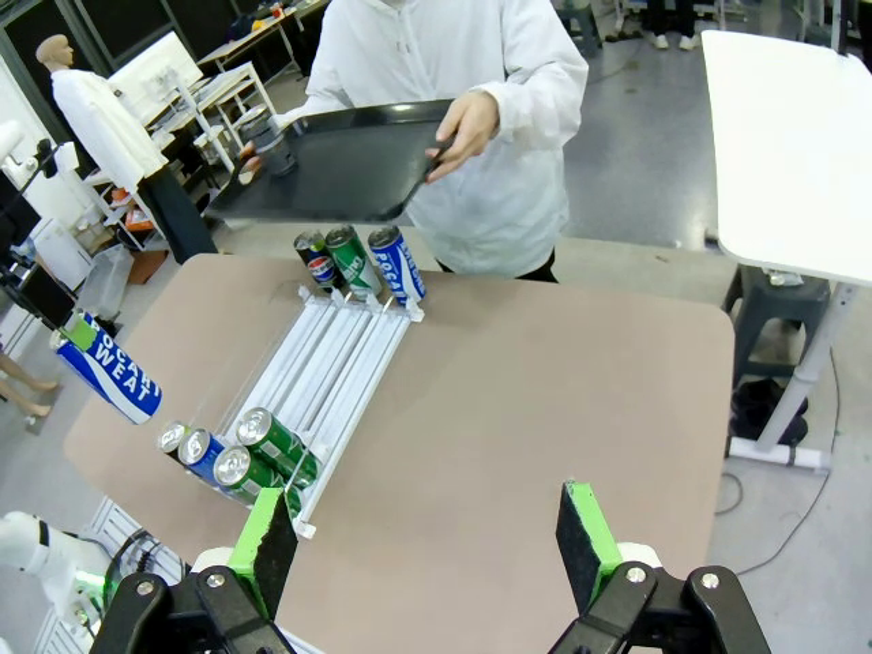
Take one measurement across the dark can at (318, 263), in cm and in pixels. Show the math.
Actual size ≈ 10.8 cm
Edges: (304, 232), (331, 289)
Apparent size = √((331 − 304)² + (289 − 232)²) = 63 px
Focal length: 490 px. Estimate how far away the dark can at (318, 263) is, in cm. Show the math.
Depth = focal length × actual size ÷ apparent size = 490 × 10.8 ÷ 63 = 84.0 cm
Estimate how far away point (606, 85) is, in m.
2.95
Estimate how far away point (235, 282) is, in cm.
99.1
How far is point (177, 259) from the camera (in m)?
2.57
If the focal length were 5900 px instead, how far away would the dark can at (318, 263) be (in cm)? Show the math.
Depth = focal length × actual size ÷ apparent size = 5900 × 10.8 ÷ 63 = 1011.4 cm
